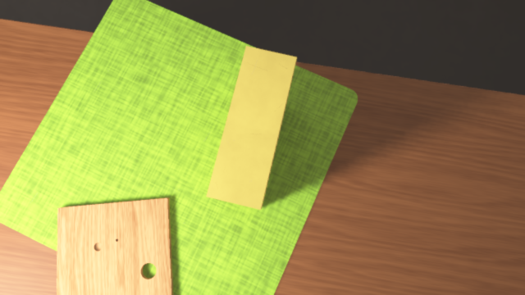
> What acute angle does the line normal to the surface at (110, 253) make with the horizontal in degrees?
90
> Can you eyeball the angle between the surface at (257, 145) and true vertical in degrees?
90
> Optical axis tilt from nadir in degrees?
10
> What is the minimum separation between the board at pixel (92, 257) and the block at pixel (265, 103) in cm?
9
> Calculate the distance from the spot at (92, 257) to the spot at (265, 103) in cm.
38
